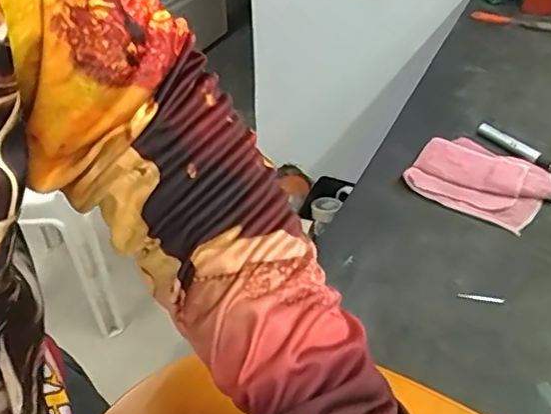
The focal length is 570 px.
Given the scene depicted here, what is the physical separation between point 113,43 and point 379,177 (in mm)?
551

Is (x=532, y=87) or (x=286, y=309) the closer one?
(x=286, y=309)

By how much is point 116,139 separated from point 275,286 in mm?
112

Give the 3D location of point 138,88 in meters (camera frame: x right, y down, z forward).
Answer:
(-0.068, -0.059, 0.280)

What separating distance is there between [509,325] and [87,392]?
0.42 m

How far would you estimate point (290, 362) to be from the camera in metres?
0.26

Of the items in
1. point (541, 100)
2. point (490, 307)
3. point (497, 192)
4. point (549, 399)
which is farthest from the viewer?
point (541, 100)

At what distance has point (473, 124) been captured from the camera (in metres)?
0.85

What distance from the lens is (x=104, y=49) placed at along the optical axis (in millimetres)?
258

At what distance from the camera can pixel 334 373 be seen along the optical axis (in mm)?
257

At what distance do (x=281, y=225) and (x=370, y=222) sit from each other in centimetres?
44.2

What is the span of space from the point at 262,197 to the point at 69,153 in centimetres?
10.1

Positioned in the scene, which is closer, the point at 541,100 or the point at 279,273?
the point at 279,273

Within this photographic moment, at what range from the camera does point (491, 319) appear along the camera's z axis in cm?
57.7

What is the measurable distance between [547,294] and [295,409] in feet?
1.44

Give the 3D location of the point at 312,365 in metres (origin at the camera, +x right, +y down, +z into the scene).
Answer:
(0.017, 0.071, 0.259)

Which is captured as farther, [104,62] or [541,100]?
[541,100]

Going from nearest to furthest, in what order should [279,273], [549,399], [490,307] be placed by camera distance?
[279,273] → [549,399] → [490,307]

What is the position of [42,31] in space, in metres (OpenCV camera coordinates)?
(-0.098, -0.073, 0.234)

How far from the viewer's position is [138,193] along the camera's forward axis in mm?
289

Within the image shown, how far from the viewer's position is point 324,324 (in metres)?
0.28

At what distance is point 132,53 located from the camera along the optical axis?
0.883ft

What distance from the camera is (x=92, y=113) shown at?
0.27 m
